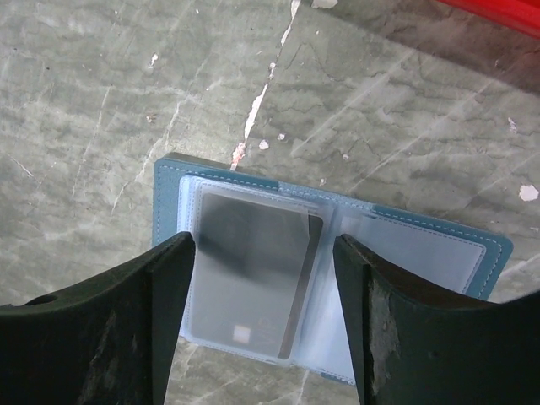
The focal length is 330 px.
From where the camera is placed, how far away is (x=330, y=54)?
12.9 cm

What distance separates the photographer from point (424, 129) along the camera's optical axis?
133 millimetres

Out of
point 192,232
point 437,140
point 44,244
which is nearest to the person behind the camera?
point 437,140

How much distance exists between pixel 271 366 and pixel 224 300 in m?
0.055

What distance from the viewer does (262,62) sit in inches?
5.27

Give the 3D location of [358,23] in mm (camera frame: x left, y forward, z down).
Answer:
(-31, 123, -66)

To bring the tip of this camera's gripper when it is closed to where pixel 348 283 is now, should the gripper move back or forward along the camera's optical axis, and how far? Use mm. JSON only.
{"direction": "back", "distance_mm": 29}

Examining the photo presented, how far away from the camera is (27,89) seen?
156 millimetres

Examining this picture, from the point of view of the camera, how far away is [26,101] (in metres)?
0.158

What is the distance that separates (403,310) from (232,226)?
10.1 centimetres

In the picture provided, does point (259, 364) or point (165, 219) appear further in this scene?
point (259, 364)

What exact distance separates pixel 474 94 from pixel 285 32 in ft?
0.250

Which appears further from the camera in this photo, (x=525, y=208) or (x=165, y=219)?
(x=165, y=219)

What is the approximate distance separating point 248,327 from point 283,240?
0.194 ft

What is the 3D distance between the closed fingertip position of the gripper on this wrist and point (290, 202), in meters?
0.019

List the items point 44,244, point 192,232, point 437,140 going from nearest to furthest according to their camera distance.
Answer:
point 437,140 < point 192,232 < point 44,244

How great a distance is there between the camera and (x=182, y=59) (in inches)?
5.46

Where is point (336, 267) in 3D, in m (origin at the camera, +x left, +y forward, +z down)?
(-0.026, 0.143, 0.029)

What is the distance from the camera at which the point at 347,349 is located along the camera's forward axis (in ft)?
0.588

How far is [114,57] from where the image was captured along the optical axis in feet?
0.470

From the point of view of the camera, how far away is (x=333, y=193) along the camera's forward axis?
0.486 feet

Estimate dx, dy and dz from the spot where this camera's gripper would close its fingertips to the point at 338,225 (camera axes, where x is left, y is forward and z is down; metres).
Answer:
(-0.032, 0.003, -0.005)

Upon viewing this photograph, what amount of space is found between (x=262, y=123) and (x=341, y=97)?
0.034 m

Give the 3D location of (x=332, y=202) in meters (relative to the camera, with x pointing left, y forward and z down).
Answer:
(-0.025, 0.149, 0.001)

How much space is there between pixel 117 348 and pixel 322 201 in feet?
0.324

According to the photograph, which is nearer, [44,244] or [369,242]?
[369,242]

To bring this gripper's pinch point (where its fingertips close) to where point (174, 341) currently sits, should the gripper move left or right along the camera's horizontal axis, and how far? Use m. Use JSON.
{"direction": "left", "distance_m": 0.034}
